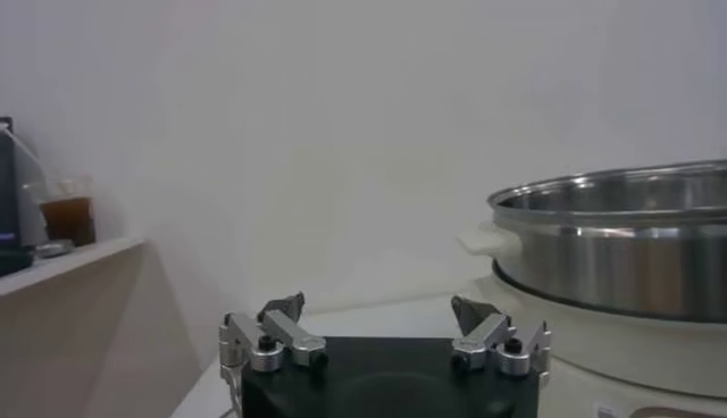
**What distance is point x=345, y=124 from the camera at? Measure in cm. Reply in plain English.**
Looks like 68 cm.

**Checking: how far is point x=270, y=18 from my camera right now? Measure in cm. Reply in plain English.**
I'd say 65 cm.

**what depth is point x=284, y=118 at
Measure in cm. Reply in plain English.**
I'd say 68 cm.

